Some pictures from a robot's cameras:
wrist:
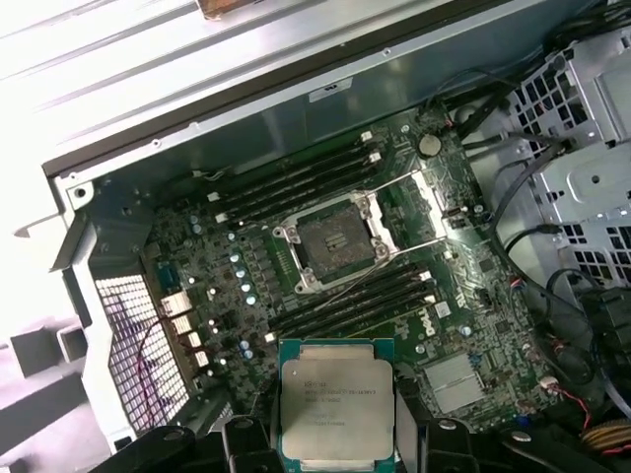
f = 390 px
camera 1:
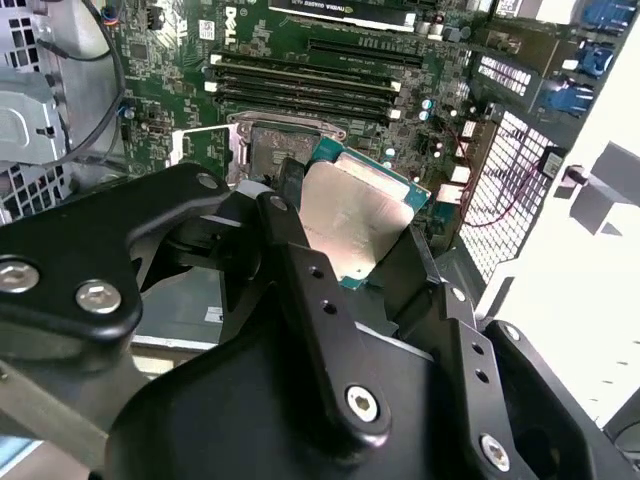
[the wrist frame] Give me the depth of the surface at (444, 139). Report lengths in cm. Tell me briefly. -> Depth: 36.5cm.
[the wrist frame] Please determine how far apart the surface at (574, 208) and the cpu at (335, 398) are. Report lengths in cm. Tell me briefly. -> 23.8cm or so.
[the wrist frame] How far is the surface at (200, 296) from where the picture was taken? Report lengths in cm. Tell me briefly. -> 36.1cm from the camera.
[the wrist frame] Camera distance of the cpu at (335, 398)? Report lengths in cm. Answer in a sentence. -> It's 14.9cm away.
